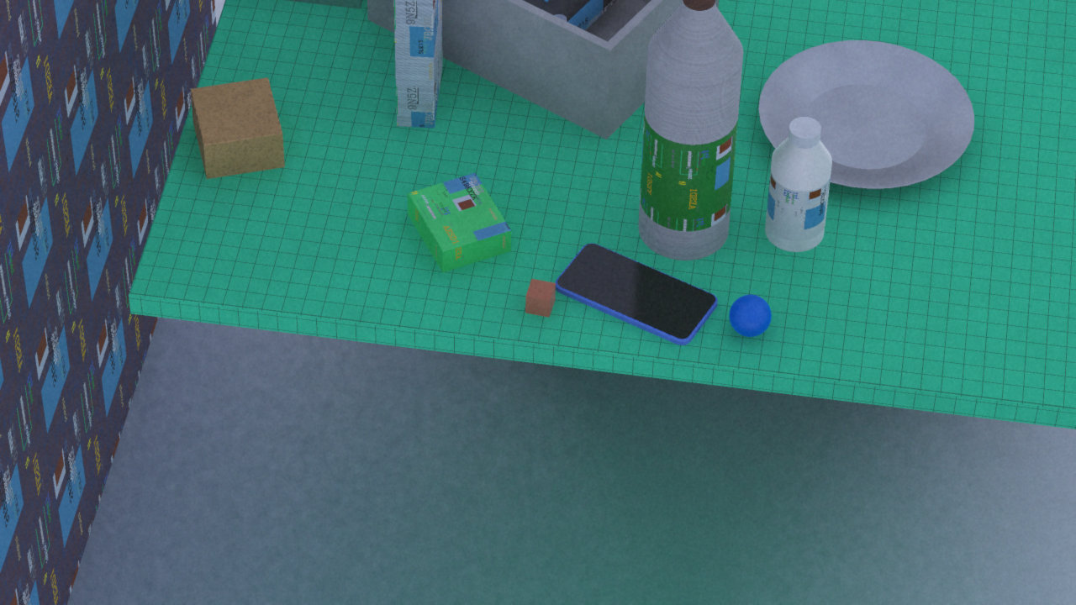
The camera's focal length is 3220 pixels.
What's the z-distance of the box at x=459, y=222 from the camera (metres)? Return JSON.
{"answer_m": 3.09}
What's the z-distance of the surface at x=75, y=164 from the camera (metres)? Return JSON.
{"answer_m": 3.60}
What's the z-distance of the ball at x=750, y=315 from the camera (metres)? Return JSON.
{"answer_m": 3.01}
